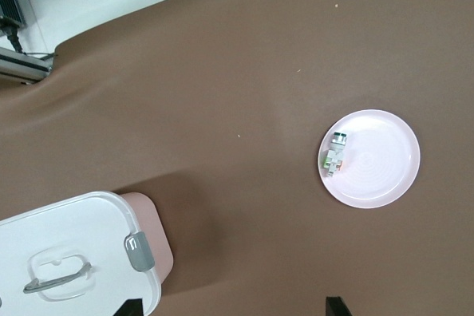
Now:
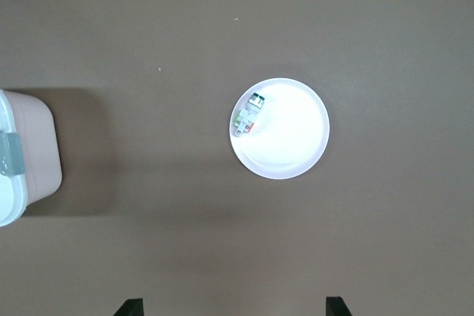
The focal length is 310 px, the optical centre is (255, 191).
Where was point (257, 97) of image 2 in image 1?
[339, 136]
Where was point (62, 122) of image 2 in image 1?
[163, 207]
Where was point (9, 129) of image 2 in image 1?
[136, 230]
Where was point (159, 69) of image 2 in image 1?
[239, 135]
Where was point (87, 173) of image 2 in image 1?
[194, 247]
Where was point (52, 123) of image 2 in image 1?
[155, 211]
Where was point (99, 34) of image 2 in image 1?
[179, 122]
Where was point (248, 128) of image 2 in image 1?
[339, 166]
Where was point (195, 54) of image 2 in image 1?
[268, 113]
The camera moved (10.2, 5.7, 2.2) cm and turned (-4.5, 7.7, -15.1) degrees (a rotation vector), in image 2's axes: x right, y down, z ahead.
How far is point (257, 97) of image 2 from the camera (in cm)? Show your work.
In image 1: (339, 136)
Lens distortion: small
With the camera's turn undone = (339, 136) rotated by (4.5, -7.7, 15.1) degrees = (311, 131)
Parallax in x = 311 - 257 = 54 px
Pixels from centre = 311 - 255 = 56 px
Depth = (focal length × move right - pixels from centre × move ahead) / parallax = (310 × 10.2 - 56 × 2.2) / 54 = (3162 - 123.2) / 54 = 3038.8 / 54 = 56.3 cm
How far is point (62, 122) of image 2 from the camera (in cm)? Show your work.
In image 1: (163, 207)
Lens distortion: small
With the camera's turn undone = (163, 207) rotated by (4.5, -7.7, 15.1) degrees = (118, 152)
Parallax in x = 118 - 62 = 56 px
Pixels from centre = 118 - 255 = -137 px
Depth = (focal length × move right - pixels from centre × move ahead) / parallax = (310 × 10.2 - (-137) × 2.2) / 56 = (3162 - (-301.4)) / 56 = 3463.4 / 56 = 61.8 cm
